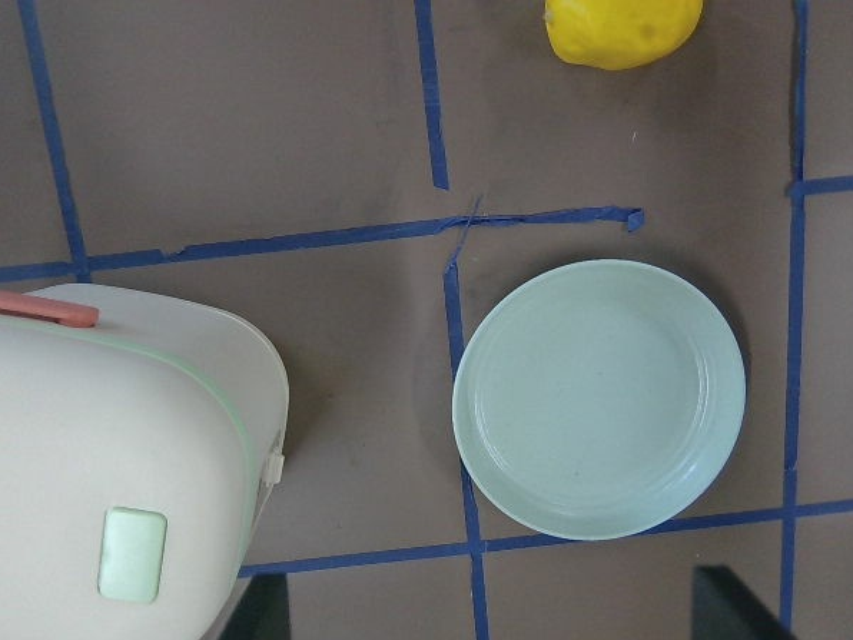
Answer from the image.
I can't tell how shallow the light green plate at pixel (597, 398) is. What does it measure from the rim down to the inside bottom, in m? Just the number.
0.014
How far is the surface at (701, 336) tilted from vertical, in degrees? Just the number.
69
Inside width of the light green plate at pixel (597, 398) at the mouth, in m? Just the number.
0.189
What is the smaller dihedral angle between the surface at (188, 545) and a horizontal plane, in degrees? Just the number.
19
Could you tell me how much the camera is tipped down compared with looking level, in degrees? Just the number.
78
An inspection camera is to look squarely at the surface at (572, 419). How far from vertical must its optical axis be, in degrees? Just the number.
1
